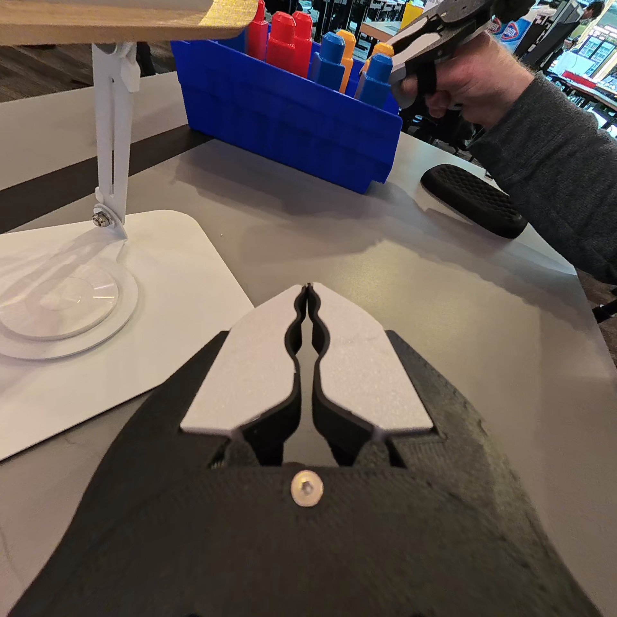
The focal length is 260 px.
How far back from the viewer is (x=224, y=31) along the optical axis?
0.440ft

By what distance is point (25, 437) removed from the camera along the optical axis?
13.5 centimetres

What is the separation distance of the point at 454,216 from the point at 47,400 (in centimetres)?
50.2

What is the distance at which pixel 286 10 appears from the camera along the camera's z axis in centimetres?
282.9

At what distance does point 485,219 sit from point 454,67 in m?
0.205

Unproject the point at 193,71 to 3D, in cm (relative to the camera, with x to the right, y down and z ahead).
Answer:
(-13.5, -27.9, 30.5)

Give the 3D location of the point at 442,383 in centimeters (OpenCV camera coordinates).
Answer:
(3.9, 2.2, 7.5)

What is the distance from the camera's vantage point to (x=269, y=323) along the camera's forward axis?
9.8 cm

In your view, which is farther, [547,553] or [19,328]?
[19,328]

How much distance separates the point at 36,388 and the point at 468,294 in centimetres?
38.1

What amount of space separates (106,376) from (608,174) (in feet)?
1.721

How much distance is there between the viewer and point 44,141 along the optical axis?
0.276m

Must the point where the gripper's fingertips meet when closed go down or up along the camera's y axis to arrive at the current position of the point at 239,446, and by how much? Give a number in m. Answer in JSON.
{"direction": "down", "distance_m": 0.042}

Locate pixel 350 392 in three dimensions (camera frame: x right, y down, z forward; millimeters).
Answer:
(12, 23, 72)

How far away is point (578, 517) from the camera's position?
0.604 feet

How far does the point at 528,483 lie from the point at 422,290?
0.180m

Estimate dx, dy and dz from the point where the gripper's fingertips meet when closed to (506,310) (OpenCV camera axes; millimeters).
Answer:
(232, 13, 160)

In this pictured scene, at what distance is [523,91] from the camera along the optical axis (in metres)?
0.308

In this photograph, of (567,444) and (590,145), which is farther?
(590,145)

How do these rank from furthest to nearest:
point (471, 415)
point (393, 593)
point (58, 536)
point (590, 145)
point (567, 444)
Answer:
point (590, 145)
point (567, 444)
point (58, 536)
point (471, 415)
point (393, 593)

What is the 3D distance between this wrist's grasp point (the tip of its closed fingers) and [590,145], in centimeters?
39.9

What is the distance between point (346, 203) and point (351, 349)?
0.313m

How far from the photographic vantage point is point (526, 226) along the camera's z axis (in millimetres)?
422

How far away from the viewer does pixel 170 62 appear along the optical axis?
2438mm

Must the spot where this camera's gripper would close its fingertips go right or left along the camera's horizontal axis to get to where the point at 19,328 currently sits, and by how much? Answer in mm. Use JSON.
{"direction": "left", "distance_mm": 175}

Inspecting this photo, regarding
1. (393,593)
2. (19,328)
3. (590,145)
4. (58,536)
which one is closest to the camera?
(393,593)

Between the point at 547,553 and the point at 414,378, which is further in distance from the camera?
the point at 414,378
